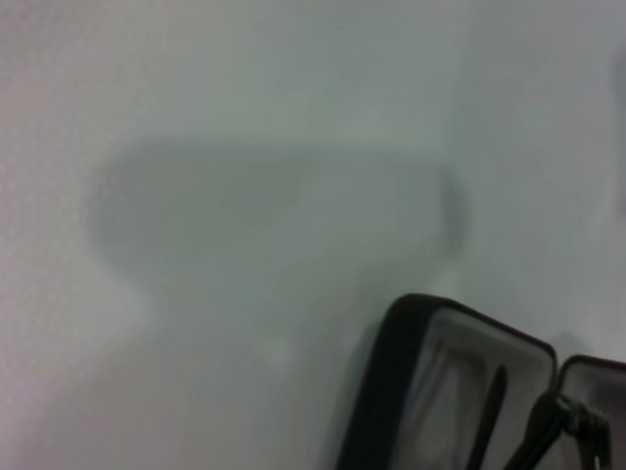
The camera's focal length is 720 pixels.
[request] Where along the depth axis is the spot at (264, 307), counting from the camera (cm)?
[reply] 17 cm
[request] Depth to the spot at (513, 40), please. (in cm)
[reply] 21 cm
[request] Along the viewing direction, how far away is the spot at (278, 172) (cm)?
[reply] 17 cm
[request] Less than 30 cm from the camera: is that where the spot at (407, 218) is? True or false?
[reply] true
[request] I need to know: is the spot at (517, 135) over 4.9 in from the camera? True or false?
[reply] true
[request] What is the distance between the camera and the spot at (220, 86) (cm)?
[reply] 16 cm
